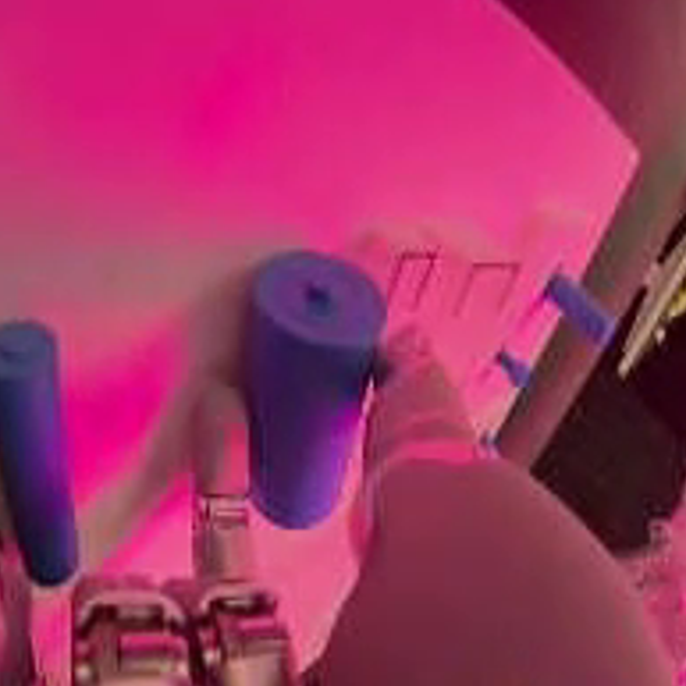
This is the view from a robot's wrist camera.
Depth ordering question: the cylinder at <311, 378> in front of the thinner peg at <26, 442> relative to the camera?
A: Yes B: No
B
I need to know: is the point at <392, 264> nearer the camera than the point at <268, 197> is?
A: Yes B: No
B
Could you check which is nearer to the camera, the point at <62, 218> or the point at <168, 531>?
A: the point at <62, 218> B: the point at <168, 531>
A
